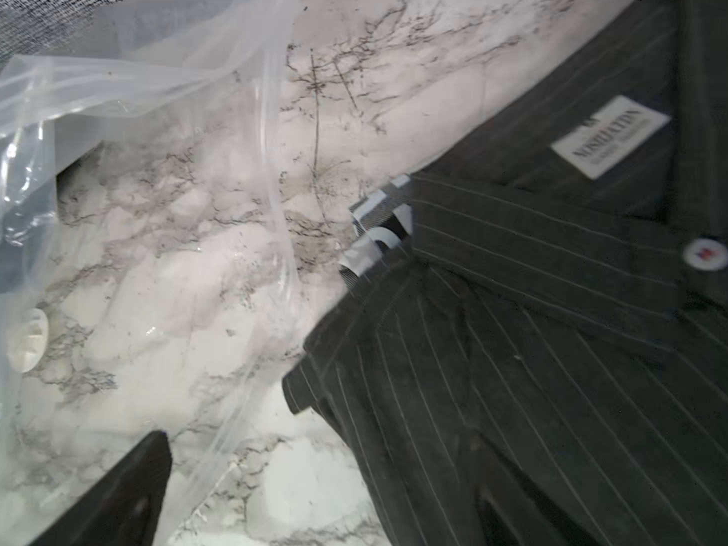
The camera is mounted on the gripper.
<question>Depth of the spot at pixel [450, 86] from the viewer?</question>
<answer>Around 23.2 centimeters.</answer>
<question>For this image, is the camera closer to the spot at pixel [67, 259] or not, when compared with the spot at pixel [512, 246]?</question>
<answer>No.</answer>
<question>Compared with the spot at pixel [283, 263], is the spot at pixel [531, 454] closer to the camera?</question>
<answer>Yes.</answer>
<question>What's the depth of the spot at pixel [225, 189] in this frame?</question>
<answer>Around 26.4 centimeters.</answer>
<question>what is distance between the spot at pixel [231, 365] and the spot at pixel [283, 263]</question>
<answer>Around 7.7 centimeters.</answer>
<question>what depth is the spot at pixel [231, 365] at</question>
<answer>Around 22.8 centimeters.</answer>
